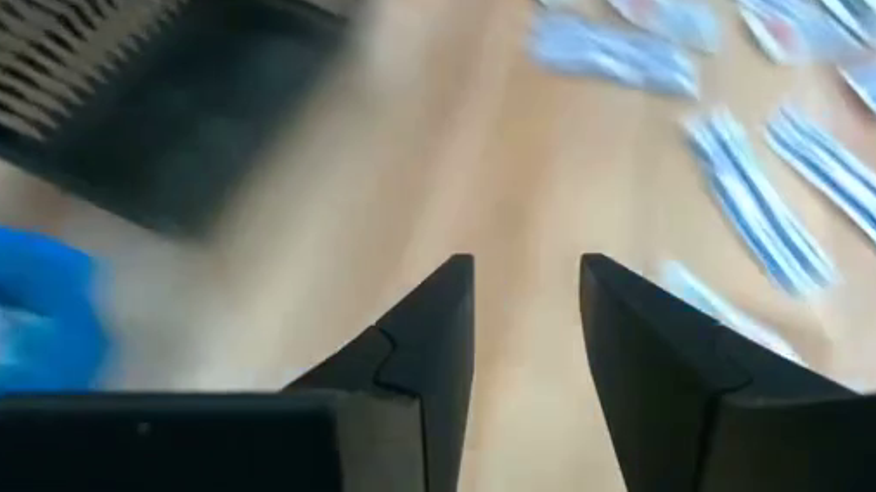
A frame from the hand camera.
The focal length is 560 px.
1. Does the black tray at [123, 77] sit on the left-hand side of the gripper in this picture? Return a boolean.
true
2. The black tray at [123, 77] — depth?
259 millimetres
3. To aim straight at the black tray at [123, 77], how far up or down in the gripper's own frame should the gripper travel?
15 millimetres up
